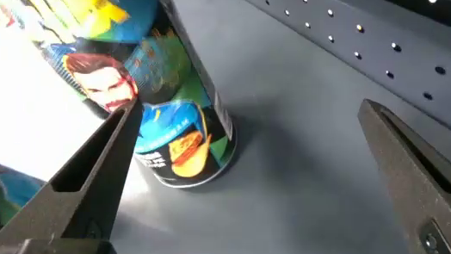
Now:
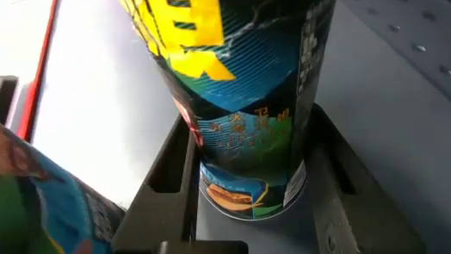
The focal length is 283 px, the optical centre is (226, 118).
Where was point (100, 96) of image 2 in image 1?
[42, 119]
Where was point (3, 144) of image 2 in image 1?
out of view
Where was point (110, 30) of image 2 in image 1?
[36, 65]
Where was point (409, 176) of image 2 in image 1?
[277, 95]
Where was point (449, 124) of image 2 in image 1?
[300, 49]
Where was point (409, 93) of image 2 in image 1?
[271, 37]
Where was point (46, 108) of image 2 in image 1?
out of view
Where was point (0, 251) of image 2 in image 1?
out of view
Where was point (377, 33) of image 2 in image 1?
out of view
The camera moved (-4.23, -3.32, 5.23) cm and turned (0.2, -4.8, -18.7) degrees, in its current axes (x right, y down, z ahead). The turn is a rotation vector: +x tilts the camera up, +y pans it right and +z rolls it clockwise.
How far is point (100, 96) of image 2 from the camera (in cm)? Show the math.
Match in image 1: (42, 119)
Lens distortion: small
Corrected for the turn = (42, 119) rotated by (-0.2, 4.8, 18.7) degrees = (82, 67)
Parallax in y = 67 − 96 = -29 px
Pixels from centre = 67 − 118 = -51 px
Depth = (focal length × move down − pixels from centre × move ahead) / parallax = (283 × (-3.32) − (-51) × 5.23) / (-29) = (-939.56 − (-266.73)) / (-29) = -672.83 / (-29) = 23.2 cm
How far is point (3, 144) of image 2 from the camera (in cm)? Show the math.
Match in image 1: out of view, so can't triangulate
Depth ≈ 10.0 cm
